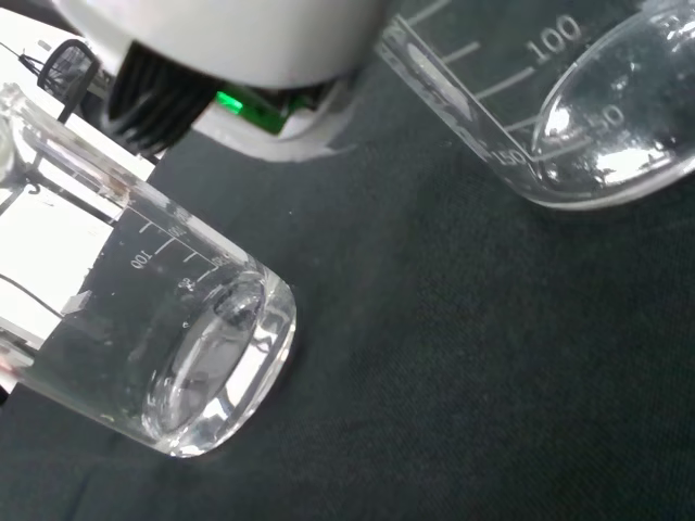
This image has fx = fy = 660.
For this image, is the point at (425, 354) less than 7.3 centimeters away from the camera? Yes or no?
No
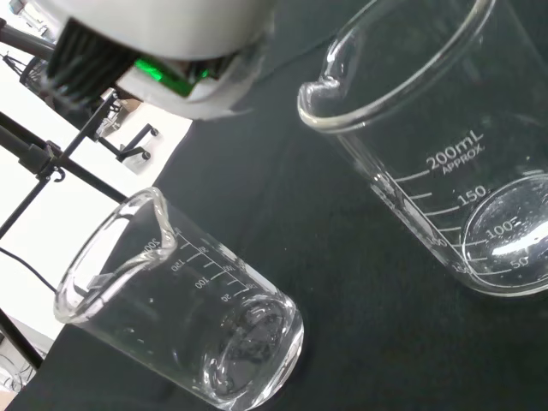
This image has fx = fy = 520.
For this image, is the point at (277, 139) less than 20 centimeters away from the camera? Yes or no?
No
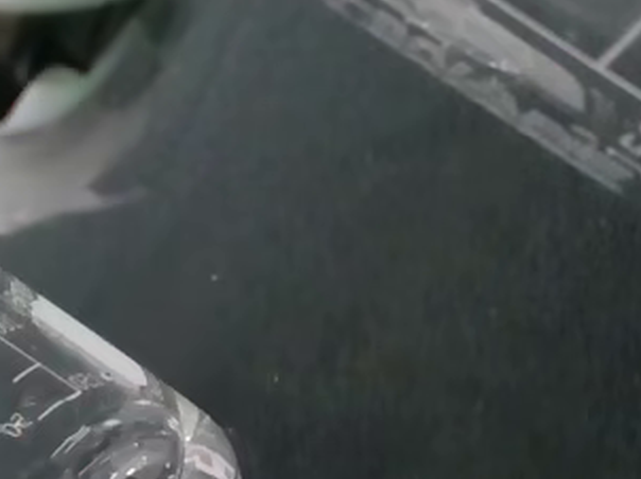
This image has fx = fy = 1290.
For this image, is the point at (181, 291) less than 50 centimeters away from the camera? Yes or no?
Yes
